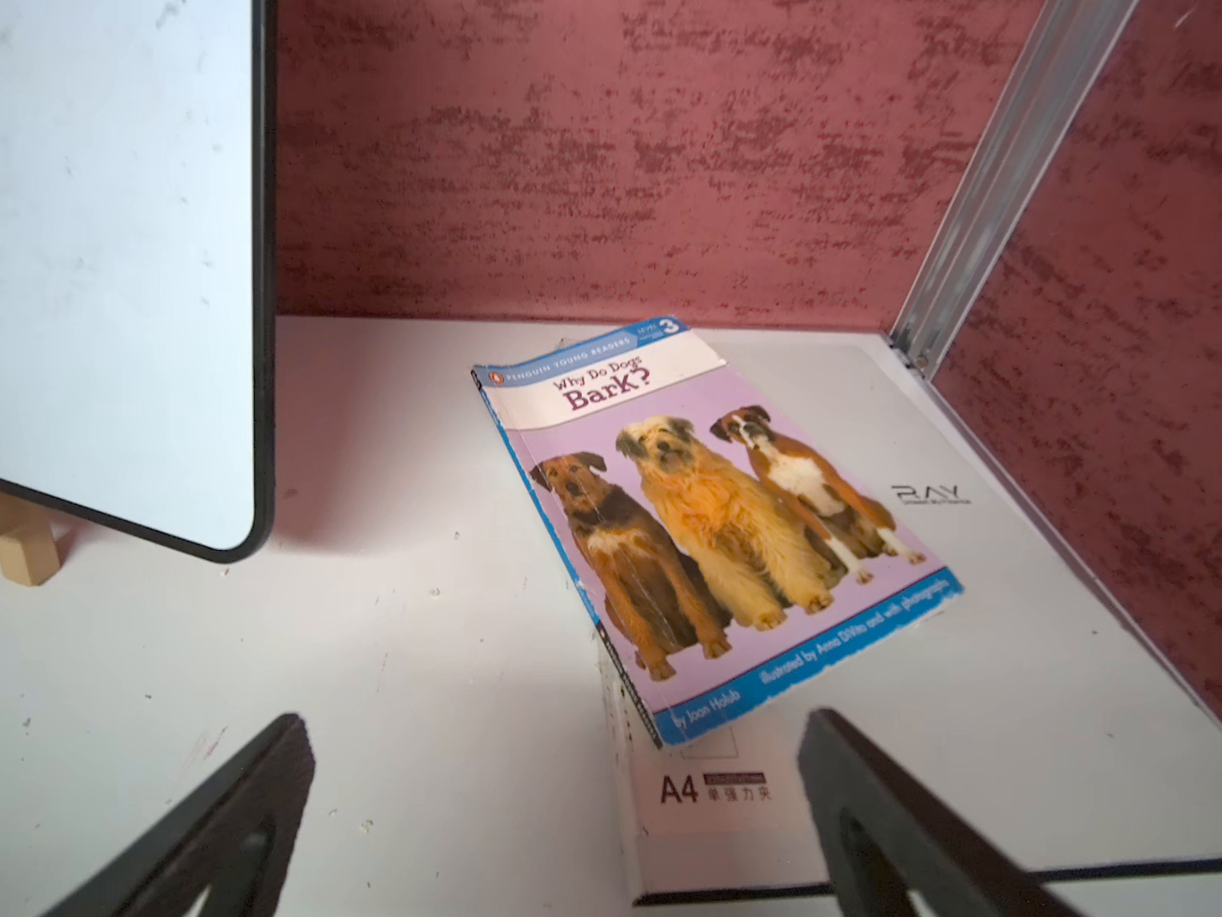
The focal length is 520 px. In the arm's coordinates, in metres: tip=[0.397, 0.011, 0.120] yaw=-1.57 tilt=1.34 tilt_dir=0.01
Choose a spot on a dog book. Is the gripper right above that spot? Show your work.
Dog book: pixel (713, 525)
Going straight down, the gripper lands at: (555, 902)
Gap right in the image: about 0.075 m
Gap up in the image: about 0.127 m
Image right, in the arm's axes = (cos(yaw), sin(yaw)) = (cos(-1.57), sin(-1.57)) = (0.001, -1.000)
Image up, in the arm's axes = (-sin(yaw), cos(yaw)) = (1.000, 0.001)
Move = gap right * image right + gap up * image up = 0.075 * (0.001, -1.000) + 0.127 * (1.000, 0.001) = (0.127, -0.075) m
Goal = tip + move = (0.397, 0.011) + (0.127, -0.075) = (0.524, -0.064) m
Length of the move = sqrt(0.127^2 + (-0.075)^2) = 0.147 m
Lined up (within 0.02 m)? 0.147 >= 0.02, so no
